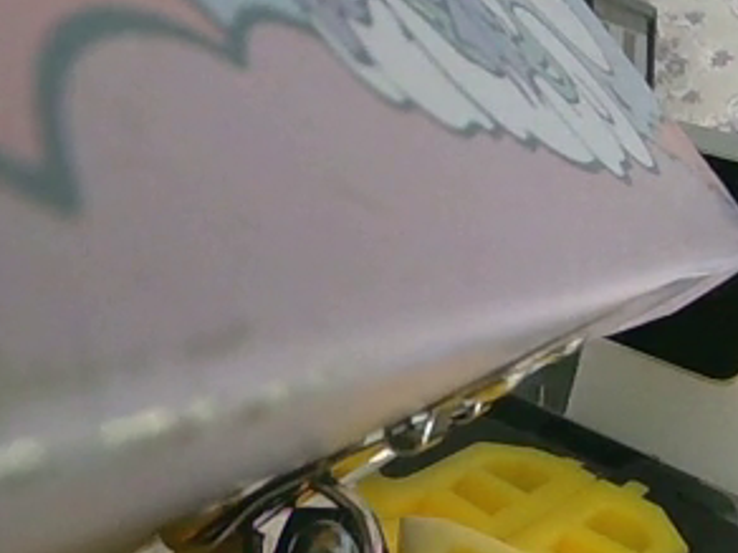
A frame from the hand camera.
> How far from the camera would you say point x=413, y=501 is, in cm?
16.0 centimetres
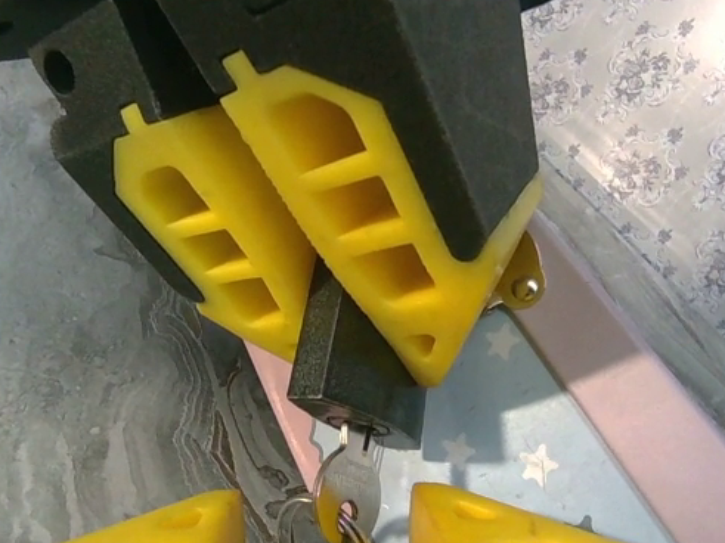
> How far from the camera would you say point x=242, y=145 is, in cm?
8.2 centimetres
